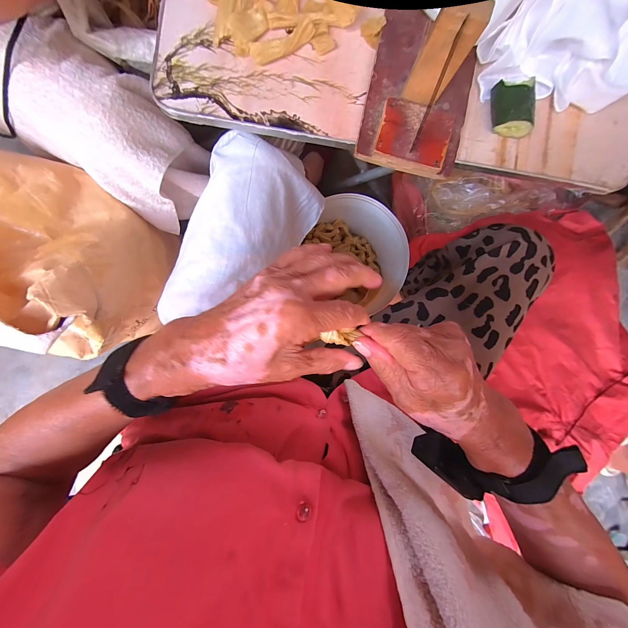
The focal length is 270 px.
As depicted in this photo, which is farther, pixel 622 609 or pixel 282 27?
pixel 282 27

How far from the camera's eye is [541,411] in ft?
1.838

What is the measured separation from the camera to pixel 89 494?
0.191 metres

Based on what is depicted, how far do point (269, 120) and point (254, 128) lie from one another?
2.0cm

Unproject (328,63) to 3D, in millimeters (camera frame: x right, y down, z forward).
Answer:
(18, -301, 318)

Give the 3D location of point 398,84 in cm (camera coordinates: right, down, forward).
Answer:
(9.8, -26.7, 30.9)

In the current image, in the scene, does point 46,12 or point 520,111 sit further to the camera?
point 46,12

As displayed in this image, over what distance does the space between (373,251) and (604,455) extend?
2.182 feet

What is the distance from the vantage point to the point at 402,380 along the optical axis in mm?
189

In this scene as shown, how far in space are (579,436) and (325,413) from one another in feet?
2.049

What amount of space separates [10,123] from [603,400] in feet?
3.949

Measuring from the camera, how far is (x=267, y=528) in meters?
0.187

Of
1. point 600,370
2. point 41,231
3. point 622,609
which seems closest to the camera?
point 622,609

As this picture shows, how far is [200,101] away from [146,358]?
12.20 inches

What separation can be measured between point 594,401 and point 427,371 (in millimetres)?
727

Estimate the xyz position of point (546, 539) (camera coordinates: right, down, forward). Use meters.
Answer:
(0.180, 0.175, 0.206)

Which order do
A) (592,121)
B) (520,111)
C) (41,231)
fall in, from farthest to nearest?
(41,231) > (592,121) > (520,111)

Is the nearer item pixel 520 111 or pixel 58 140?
pixel 520 111

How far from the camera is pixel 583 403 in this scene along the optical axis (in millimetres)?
581

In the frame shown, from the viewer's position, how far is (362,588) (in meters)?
0.182

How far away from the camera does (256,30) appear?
0.308 metres

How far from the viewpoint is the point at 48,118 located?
336 mm

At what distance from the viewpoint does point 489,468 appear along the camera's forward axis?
0.205 metres
